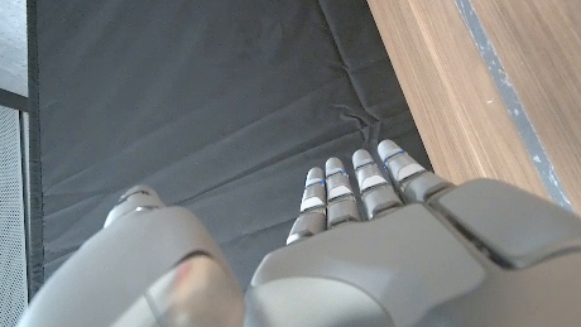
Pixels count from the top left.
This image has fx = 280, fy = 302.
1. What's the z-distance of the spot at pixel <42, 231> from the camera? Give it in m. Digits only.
0.669
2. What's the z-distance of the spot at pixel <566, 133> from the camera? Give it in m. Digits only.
0.180
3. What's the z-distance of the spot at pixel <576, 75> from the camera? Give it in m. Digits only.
0.159
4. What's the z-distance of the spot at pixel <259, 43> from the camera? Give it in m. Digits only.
0.606
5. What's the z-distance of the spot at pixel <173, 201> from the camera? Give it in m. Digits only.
0.593
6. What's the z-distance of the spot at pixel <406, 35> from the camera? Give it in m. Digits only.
0.401
